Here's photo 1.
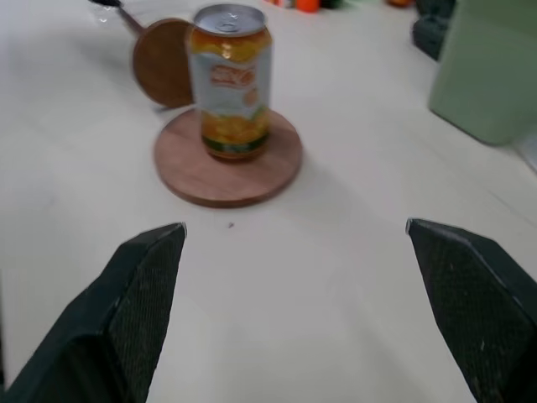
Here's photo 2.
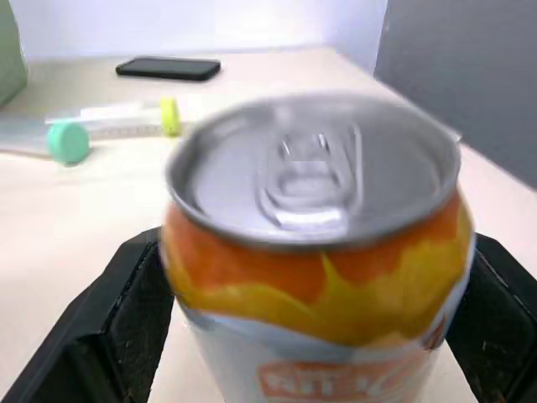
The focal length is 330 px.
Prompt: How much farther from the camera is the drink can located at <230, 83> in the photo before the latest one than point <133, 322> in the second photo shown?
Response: 181 mm

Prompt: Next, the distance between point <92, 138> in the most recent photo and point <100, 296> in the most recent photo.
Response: 284 mm

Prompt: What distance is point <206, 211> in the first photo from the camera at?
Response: 289 mm

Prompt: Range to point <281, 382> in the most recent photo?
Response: 61 mm

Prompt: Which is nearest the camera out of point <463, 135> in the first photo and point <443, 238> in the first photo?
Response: point <443, 238> in the first photo

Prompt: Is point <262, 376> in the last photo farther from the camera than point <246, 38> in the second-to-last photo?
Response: no

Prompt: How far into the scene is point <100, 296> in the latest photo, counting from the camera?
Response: 62 mm

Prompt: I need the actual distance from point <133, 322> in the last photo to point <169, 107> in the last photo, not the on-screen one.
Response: 266 mm

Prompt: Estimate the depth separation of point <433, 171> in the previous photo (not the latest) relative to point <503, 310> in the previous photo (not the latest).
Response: 272 mm

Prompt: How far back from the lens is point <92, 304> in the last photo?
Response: 61 mm

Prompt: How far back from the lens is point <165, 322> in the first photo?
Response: 84 mm

